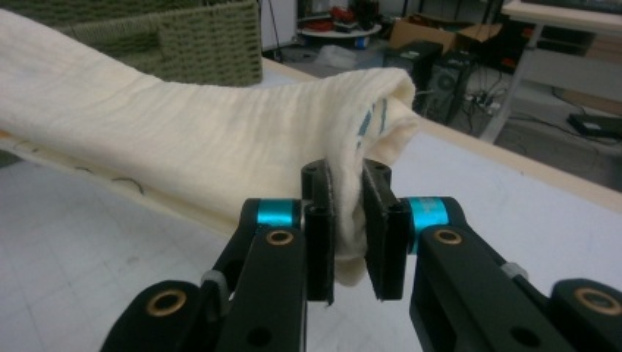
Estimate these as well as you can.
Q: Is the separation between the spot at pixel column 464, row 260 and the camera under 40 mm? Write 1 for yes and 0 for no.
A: 0
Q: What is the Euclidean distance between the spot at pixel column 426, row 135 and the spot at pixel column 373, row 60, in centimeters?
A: 241 cm
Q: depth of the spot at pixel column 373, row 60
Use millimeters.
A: 2612 mm
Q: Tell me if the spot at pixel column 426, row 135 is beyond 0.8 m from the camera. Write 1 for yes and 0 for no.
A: 0
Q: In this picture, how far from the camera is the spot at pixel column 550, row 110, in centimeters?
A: 197 cm
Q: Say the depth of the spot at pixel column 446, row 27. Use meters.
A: 2.43 m
